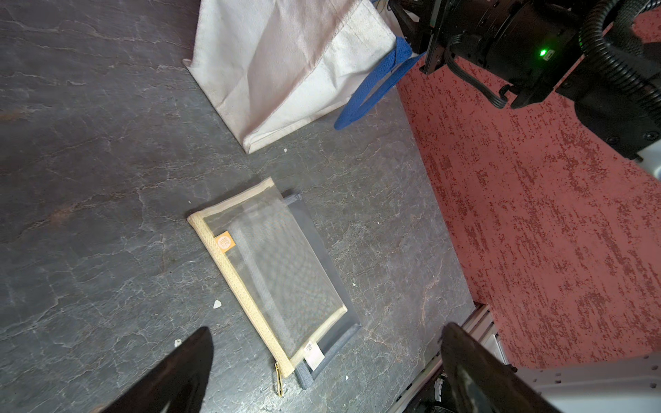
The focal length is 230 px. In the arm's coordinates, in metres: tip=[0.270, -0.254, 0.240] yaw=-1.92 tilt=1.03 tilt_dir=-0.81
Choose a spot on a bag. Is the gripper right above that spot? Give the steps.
Bag: at (285, 56)
Going straight down, the gripper lands at: (210, 322)
Error right in the picture ≈ 0.003 m
Error up in the picture ≈ 0.250 m
Picture right, in the arm's axes = (cos(yaw), sin(yaw)) = (cos(-1.92), sin(-1.92)) = (-0.342, -0.940)
Picture up, in the arm's axes = (-sin(yaw), cos(yaw)) = (0.940, -0.342)
Move = error right * picture right + error up * picture up = 0.003 * (-0.342, -0.940) + 0.250 * (0.940, -0.342) = (0.234, -0.088) m
Goal = tip + move = (0.270, -0.254) + (0.234, -0.088) = (0.504, -0.342) m
Length of the move = sqrt(0.234^2 + (-0.088)^2) = 0.250 m
Lined up (within 0.02 m)? 0.250 >= 0.02, so no
